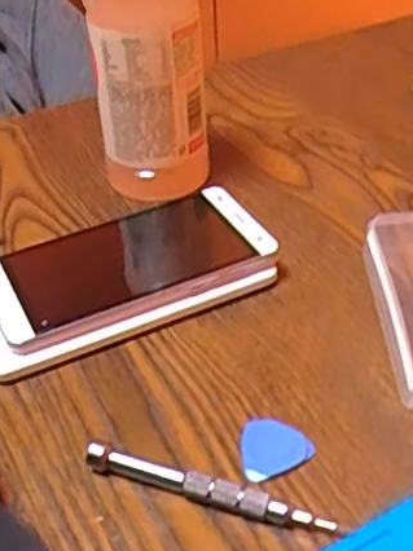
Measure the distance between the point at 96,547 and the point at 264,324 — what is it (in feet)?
0.450

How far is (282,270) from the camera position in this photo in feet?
1.339

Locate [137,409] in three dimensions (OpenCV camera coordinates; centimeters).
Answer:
(-3.0, 5.8, 33.6)

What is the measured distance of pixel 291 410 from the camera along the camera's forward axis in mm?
335

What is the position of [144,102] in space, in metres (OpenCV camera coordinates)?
(-0.035, -0.096, 0.429)

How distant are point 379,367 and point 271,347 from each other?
2.00 inches

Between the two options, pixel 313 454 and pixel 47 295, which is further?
pixel 47 295

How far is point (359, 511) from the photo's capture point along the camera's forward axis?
29.4 centimetres

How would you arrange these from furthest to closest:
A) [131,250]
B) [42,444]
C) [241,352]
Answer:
1. [131,250]
2. [241,352]
3. [42,444]

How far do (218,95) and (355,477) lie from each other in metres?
0.354

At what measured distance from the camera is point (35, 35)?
96.9 cm

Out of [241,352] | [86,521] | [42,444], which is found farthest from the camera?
[241,352]

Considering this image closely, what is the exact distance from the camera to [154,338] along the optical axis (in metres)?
0.376

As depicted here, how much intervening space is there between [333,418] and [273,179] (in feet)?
0.639

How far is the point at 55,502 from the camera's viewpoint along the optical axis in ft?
0.997

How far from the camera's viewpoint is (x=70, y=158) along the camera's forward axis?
524mm

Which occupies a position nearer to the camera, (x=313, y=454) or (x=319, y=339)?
(x=313, y=454)

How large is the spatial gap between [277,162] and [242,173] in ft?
0.097

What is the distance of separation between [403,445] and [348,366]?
0.049m

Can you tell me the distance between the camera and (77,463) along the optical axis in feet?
1.038

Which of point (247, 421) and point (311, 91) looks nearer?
point (247, 421)

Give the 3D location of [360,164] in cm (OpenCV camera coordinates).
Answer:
(9.9, -7.1, 49.6)

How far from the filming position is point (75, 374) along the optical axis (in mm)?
360
